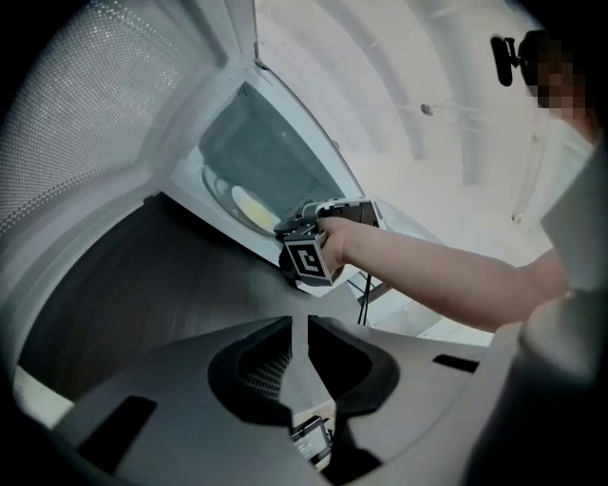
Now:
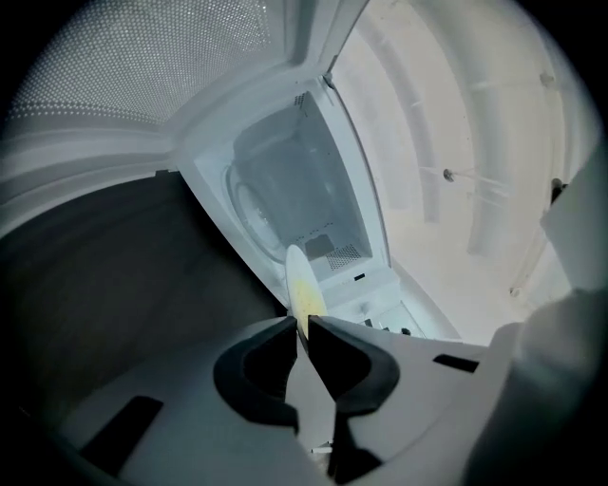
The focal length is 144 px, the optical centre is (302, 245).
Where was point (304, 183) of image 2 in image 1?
[277, 158]
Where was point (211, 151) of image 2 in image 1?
[181, 163]
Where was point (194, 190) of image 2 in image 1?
[180, 201]
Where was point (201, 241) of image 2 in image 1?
[202, 241]
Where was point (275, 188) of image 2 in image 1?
[250, 171]
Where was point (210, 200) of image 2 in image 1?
[196, 205]
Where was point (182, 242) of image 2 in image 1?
[187, 247]
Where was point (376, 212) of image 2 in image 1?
[344, 170]
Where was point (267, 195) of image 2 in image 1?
[245, 179]
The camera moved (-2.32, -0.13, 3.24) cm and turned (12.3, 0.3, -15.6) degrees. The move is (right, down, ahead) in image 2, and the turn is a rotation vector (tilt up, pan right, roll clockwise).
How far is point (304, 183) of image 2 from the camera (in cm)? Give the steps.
Match in image 1: (277, 158)
Lens distortion: too large to triangulate
Depth by eye ≈ 42.2 cm
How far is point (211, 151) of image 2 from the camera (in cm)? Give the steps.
Match in image 1: (181, 163)
Lens distortion: too large to triangulate
Depth by eye ≈ 16.8 cm
